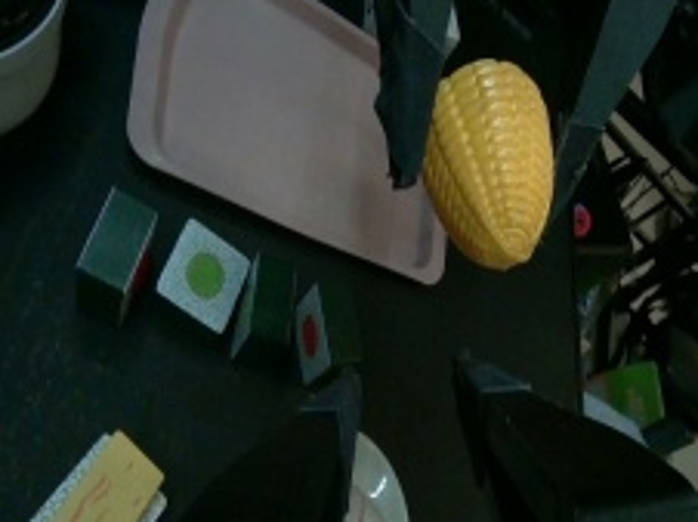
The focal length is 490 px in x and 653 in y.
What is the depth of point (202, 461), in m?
0.24
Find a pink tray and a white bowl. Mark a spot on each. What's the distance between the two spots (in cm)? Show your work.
Pink tray: at (248, 91), depth: about 31.5 cm
White bowl: at (29, 69), depth: about 21.2 cm
Difference in the image plane: about 7.1 cm
Depth difference = 31.5 - 21.2 = 10.3 cm
Distance = sqrt(difference in the image plane^2 + depth difference^2) = sqrt(7.1^2 + 10.3^2) = 12.5 cm
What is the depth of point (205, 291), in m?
0.25
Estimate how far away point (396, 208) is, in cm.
36.0
